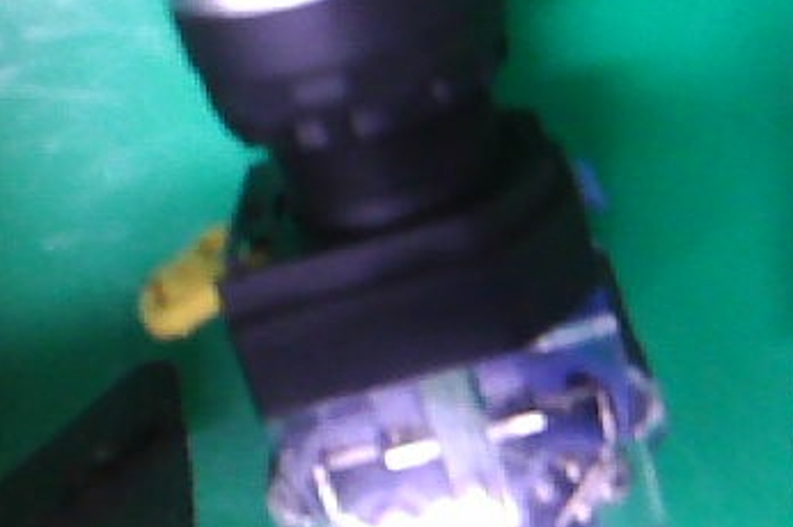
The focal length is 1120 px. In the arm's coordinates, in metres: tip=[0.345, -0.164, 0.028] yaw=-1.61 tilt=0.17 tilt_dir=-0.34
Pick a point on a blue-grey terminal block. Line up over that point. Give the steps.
Blue-grey terminal block: pixel (473, 491)
Where the gripper would land: (508, 438)
Gap right in the picture ≈ -0.004 m
Gap up in the picture ≈ 0.000 m
Picture right, in the arm's axes = (cos(yaw), sin(yaw)) = (cos(-1.61), sin(-1.61)) = (-0.039, -0.999)
Picture up, in the arm's axes = (-sin(yaw), cos(yaw)) = (0.999, -0.039)
Move = gap right × picture right + gap up × picture up = -0.004 × (-0.039, -0.999) + 0.000 × (0.999, -0.039) = (0.000, 0.004) m
New position = tip + move = (0.345, -0.164) + (0.000, 0.004) = (0.345, -0.160) m
Length of the move = √(0.000² + 0.004²) = 0.004 m
Lined up before the move (within 0.02 m)? 0.004 < 0.02, so yes
